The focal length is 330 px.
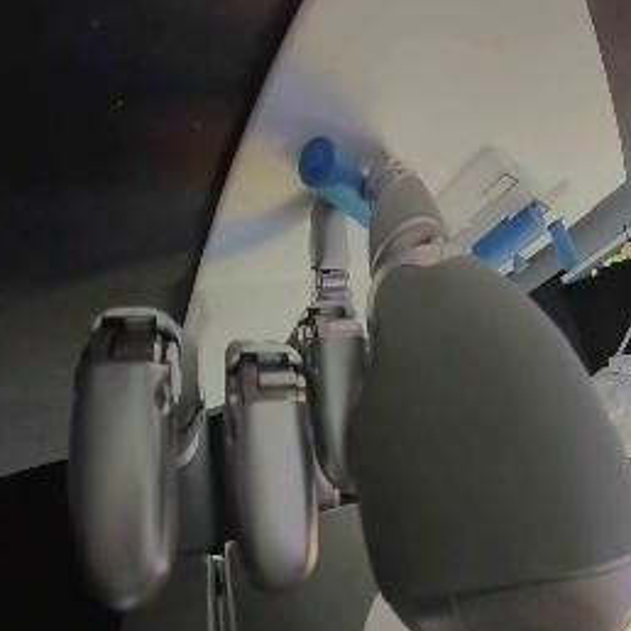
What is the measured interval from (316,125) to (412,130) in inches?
1.53

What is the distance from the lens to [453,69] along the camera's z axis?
9.1 centimetres

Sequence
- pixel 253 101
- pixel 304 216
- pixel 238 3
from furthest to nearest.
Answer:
1. pixel 304 216
2. pixel 253 101
3. pixel 238 3

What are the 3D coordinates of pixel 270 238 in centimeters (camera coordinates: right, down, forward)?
(-2.0, -2.6, 14.1)

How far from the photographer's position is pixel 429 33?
78 mm

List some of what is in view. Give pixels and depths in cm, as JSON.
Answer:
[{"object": "peg", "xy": [333, 167], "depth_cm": 10.1}]

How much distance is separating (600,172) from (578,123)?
4.53 inches

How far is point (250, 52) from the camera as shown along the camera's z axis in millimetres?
76

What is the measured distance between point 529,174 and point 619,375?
11.16 inches

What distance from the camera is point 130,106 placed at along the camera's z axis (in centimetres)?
7.5

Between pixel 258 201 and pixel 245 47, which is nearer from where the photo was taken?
pixel 245 47

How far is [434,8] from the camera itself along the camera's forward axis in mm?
71

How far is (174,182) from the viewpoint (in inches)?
4.04

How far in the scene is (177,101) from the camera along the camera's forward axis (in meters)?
0.080

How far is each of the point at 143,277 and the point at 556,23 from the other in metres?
0.180

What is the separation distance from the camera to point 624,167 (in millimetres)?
212

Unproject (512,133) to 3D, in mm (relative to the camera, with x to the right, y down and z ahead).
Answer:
(90, -70, 127)

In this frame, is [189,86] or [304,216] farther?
[304,216]
